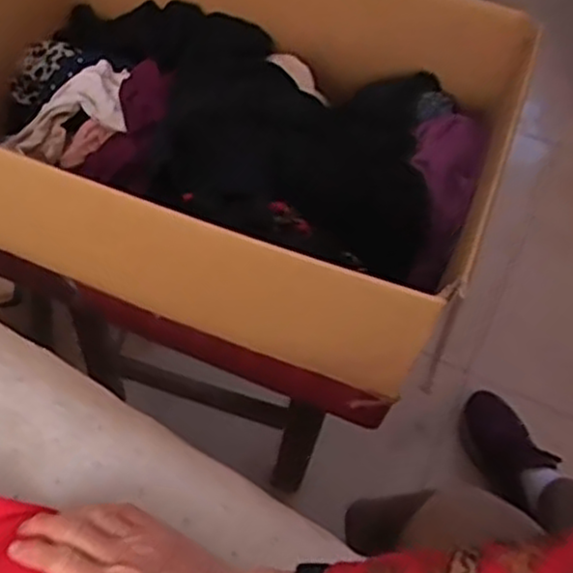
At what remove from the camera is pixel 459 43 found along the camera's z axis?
714mm

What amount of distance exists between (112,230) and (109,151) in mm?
124

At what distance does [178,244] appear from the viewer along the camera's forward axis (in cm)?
56.0

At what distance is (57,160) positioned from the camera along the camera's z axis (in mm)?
679

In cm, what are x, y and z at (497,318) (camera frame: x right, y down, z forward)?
(41.2, 6.7, 163.5)

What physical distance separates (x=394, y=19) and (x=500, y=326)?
1.03m

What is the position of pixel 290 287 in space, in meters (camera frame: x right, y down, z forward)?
(-0.001, 0.001, 0.558)

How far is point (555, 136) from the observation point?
1614 millimetres

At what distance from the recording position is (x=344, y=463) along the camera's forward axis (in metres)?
1.18

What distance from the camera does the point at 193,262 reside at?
570mm

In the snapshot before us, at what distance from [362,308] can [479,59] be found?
301mm

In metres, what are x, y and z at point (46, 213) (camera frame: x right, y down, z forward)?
(-0.199, -0.061, 0.589)

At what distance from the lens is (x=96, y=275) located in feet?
2.10

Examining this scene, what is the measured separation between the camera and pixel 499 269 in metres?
1.64

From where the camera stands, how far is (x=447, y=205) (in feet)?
2.22
